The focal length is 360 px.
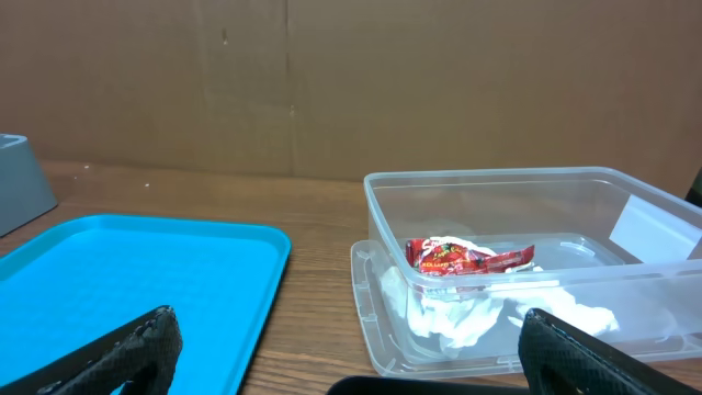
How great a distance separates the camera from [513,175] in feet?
1.372

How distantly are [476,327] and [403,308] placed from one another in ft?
0.191

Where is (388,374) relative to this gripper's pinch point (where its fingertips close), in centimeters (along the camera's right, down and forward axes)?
(3.4, 11.2, 19.6)

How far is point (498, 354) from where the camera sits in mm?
302

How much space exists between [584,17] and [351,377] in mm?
556

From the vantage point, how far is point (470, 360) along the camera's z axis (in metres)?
0.300

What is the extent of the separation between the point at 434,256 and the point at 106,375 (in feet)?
1.044

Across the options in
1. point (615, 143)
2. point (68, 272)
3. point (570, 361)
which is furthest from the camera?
point (615, 143)

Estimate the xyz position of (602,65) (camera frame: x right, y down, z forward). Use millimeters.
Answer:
(372, -191, 514)

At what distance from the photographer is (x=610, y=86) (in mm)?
525

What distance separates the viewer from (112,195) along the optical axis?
0.562m

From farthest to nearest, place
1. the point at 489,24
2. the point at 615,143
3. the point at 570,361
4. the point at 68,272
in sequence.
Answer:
the point at 615,143 → the point at 489,24 → the point at 68,272 → the point at 570,361

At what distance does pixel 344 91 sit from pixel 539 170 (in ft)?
1.015

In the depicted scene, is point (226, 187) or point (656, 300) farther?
point (226, 187)

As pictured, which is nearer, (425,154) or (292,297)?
(292,297)

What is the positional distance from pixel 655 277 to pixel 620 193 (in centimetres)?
18.6

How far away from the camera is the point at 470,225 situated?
1.480 ft

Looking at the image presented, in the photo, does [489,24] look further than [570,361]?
Yes

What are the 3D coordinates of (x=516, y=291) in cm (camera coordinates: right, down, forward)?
(12.3, 7.0, 25.9)

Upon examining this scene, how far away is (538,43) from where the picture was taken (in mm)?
512

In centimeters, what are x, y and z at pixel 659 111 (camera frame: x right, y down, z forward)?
(47.1, -12.8, 53.2)

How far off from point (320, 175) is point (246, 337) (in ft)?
1.205

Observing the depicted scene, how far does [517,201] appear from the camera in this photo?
439mm

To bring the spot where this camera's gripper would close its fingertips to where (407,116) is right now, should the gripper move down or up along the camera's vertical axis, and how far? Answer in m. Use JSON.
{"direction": "up", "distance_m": 0.164}

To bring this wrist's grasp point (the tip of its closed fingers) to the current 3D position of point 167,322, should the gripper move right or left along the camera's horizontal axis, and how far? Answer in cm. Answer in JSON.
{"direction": "left", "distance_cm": 4.6}

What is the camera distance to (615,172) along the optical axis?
42.4 cm

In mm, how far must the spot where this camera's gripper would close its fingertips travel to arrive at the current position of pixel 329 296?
290
